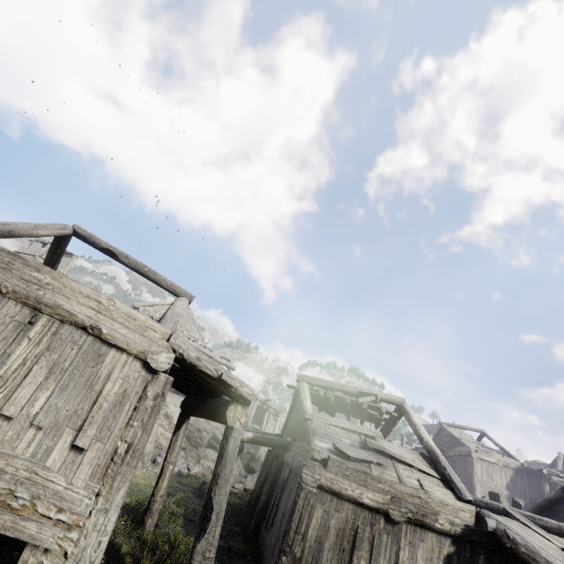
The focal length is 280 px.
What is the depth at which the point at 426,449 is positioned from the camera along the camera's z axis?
1033cm

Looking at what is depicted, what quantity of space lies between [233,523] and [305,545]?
645 cm

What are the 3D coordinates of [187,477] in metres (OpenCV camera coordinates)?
(-5.52, 11.38, 16.44)

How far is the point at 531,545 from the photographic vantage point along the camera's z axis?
6.55m

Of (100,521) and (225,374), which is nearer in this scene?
(100,521)

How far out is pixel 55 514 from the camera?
446cm

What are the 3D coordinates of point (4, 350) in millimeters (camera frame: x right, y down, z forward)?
(-4753, 1171, 4836)

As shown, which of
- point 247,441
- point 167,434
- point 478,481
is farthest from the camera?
point 478,481

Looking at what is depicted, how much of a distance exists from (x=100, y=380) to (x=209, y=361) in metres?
2.11

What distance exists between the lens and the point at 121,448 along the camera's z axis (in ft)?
16.8

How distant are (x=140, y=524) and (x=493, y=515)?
10.2 meters

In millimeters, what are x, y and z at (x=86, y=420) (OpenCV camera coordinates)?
(-3458, 2459, 4996)

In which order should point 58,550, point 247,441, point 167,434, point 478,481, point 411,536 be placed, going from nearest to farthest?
1. point 58,550
2. point 411,536
3. point 247,441
4. point 167,434
5. point 478,481

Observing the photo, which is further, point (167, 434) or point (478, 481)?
point (478, 481)

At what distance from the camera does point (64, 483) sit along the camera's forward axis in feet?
15.1

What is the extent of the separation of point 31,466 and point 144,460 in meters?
16.6

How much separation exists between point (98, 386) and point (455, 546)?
389 inches

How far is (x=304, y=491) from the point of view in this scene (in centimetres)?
756

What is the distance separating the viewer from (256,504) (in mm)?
12750

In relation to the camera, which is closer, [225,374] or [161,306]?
[225,374]

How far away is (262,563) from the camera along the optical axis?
27.9 ft

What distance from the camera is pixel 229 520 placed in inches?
471

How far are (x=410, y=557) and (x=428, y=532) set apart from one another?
0.80 meters
